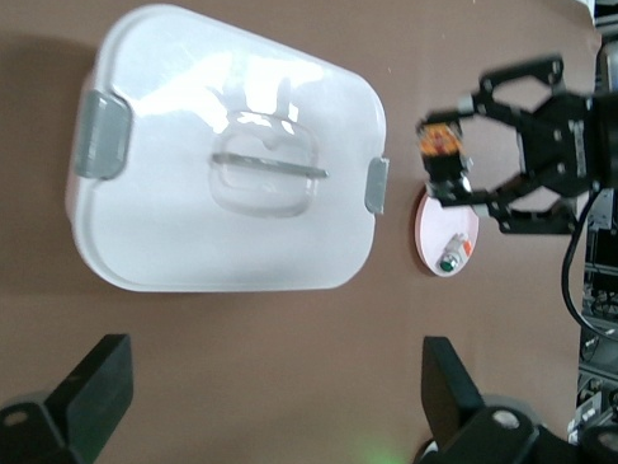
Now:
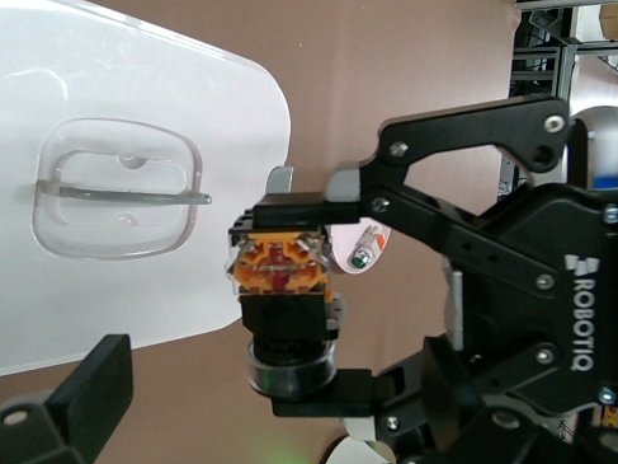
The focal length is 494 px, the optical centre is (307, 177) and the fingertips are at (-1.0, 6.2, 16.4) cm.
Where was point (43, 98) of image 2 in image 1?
[218, 96]
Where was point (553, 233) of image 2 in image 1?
[563, 114]
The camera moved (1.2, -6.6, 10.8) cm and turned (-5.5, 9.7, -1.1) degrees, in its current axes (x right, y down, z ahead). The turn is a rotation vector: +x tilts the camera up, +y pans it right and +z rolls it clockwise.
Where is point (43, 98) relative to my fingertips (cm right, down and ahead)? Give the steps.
Match in image 1: (218, 96)
Lens distortion: small
With the camera's turn undone = (218, 96) rotated by (5.5, -9.7, 1.1) degrees = (127, 39)
Parallax in x = 127 - 43 = 84 px
Pixels from centre = 127 - 307 = -180 px
Depth = (focal length · move right - pixels from centre · move ahead) / parallax = (494 · 1.2 - (-180) · 10.8) / 84 = (592.8 - (-1944)) / 84 = 2536.8 / 84 = 30.2 cm
Right of the camera = (x - centre x) · depth / focal length = (43 - 307) · 30.2 / 494 = -16.1 cm
Down from the camera = (y - centre y) · depth / focal length = (98 - 177) · 30.2 / 494 = -4.8 cm
Offset = (right, down, depth) - fingertips = (-16.1, -4.8, 30.2) - (-1.0, 6.2, 16.4) = (-15.1, -11.0, 13.8) cm
Is that point where the fingertips would close? no
